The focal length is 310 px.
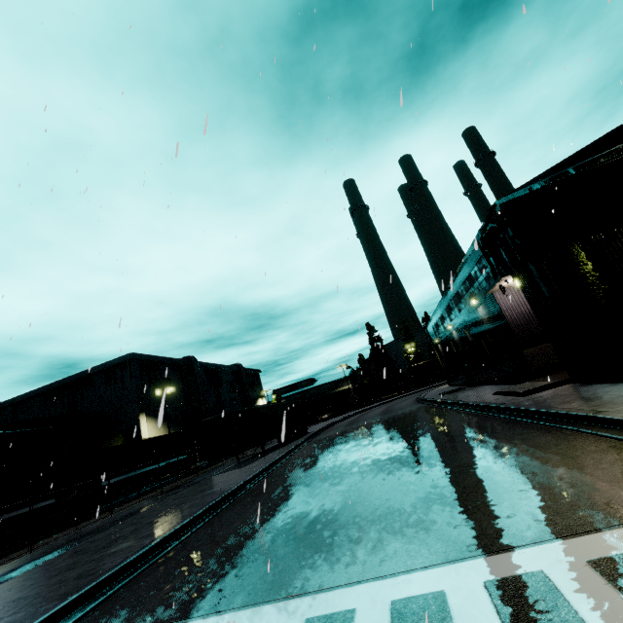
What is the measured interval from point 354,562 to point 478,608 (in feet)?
6.74

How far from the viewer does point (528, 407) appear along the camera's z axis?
10.5 meters

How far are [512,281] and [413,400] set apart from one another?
82.2 ft

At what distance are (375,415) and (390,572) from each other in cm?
3102

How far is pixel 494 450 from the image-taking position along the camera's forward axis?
26.2 feet

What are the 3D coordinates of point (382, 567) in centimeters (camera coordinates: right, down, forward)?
(98, 354, 432)

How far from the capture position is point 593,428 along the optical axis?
23.1ft

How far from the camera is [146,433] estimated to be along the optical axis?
3831 cm

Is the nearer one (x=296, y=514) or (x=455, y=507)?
(x=455, y=507)

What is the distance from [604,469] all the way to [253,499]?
996 centimetres

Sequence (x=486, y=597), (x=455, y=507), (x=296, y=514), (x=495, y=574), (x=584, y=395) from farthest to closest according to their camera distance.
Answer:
(x=584, y=395) > (x=296, y=514) > (x=455, y=507) > (x=495, y=574) > (x=486, y=597)

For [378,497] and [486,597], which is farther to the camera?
[378,497]

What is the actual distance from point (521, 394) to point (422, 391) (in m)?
42.1

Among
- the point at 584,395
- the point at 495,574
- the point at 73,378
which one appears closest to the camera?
the point at 495,574

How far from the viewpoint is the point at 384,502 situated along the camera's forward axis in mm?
6734

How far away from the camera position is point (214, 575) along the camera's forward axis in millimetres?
5754

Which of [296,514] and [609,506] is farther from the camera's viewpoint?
[296,514]

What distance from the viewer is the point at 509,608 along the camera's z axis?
2.96m

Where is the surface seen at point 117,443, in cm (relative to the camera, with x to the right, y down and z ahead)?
(-2279, 1548, 3656)

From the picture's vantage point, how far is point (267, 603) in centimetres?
434

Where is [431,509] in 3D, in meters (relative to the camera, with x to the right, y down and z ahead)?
(2.18, 3.60, 5.66)

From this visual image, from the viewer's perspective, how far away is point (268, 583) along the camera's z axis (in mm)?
4852

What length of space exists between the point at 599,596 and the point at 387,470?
6858 mm
